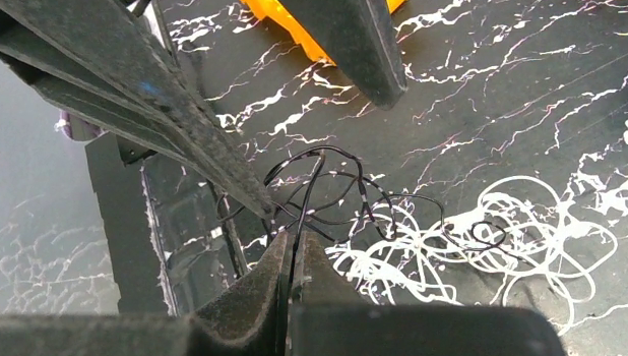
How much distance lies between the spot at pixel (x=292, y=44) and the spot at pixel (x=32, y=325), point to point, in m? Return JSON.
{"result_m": 0.446}

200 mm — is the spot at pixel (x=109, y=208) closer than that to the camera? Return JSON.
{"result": false}

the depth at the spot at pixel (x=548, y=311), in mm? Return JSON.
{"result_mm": 296}

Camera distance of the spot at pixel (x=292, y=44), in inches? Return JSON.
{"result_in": 17.8}

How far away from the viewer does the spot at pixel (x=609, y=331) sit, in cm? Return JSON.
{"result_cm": 28.1}

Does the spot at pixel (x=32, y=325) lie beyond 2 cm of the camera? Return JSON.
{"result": true}

